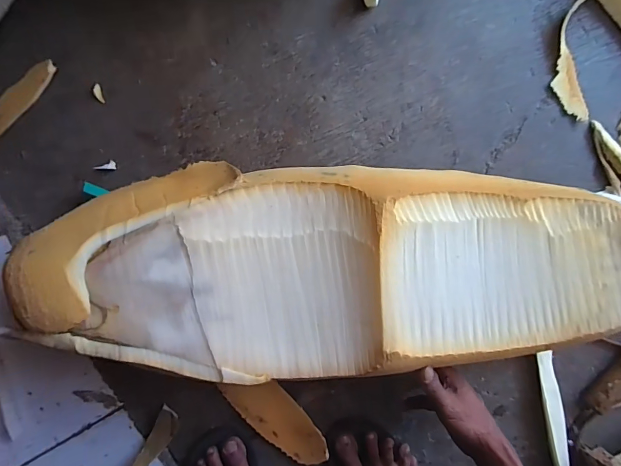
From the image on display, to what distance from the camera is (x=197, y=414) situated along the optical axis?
0.56 m

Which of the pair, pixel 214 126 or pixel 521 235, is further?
pixel 214 126

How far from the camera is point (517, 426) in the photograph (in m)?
0.57

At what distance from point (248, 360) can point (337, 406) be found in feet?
0.65

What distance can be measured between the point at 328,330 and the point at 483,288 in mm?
184

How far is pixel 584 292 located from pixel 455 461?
13.12 inches

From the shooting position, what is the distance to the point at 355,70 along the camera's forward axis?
0.55 m

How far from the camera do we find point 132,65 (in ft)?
1.76

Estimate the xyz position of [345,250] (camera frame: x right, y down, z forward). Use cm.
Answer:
(4.0, 2.1, 43.8)

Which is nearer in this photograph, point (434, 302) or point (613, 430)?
point (434, 302)

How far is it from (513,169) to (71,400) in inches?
28.12

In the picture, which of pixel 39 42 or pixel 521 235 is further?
pixel 39 42

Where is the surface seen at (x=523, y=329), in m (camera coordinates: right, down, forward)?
(0.244, 0.111, 0.434)

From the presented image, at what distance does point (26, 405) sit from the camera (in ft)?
1.75

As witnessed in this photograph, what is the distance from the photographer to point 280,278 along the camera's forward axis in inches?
17.76

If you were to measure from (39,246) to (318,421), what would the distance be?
434 millimetres

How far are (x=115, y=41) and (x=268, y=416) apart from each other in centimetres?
56.6

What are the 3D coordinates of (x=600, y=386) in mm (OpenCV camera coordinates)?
(429, 228, 557)

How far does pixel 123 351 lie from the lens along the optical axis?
423 mm

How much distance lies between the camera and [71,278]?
0.41 meters

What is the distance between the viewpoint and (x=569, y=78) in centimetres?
55.4
